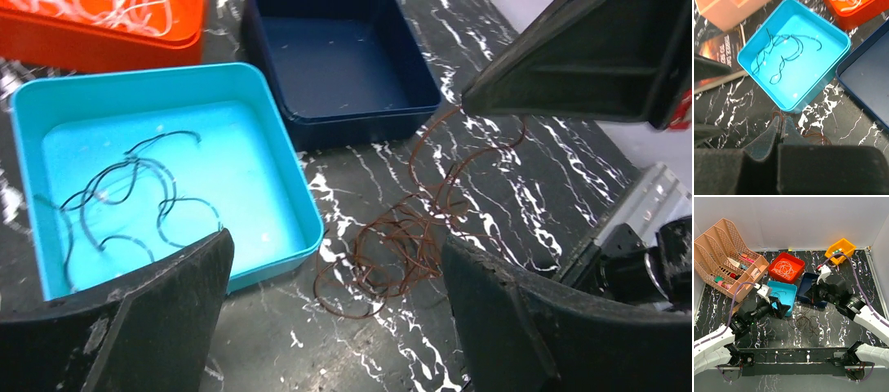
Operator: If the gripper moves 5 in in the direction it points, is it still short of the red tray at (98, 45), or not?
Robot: Yes
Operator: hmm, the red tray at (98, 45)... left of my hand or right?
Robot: left
